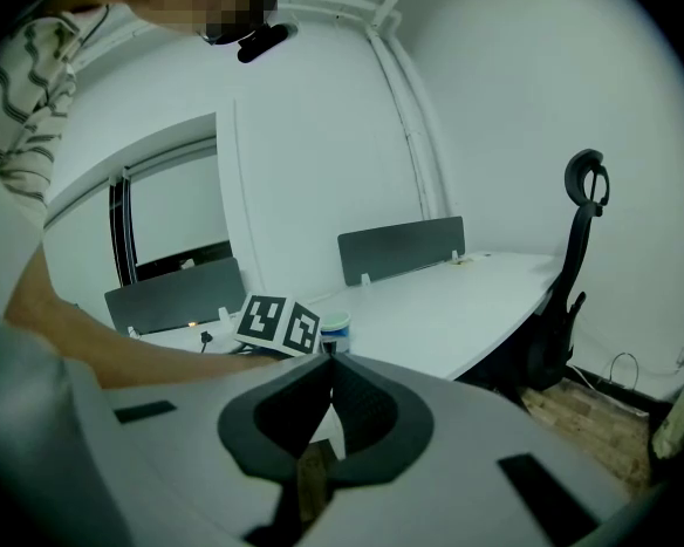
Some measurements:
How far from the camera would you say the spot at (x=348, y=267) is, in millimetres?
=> 774 millimetres
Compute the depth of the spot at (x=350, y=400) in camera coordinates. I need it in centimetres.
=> 8.5 centimetres
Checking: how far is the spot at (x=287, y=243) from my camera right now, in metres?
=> 0.796 metres
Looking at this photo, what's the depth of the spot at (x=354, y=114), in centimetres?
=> 81.8 centimetres
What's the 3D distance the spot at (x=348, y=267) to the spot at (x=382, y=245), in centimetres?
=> 19.2 centimetres
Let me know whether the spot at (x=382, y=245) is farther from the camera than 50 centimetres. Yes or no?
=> yes
